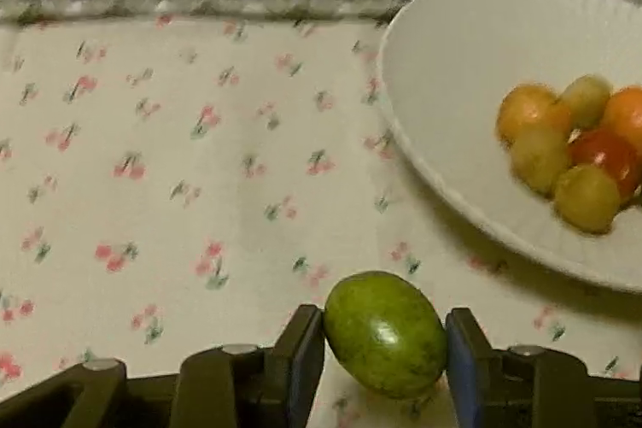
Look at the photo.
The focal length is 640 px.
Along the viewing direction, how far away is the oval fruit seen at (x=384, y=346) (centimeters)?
roughly 14.0 cm
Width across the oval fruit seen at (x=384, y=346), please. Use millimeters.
roughly 35 mm
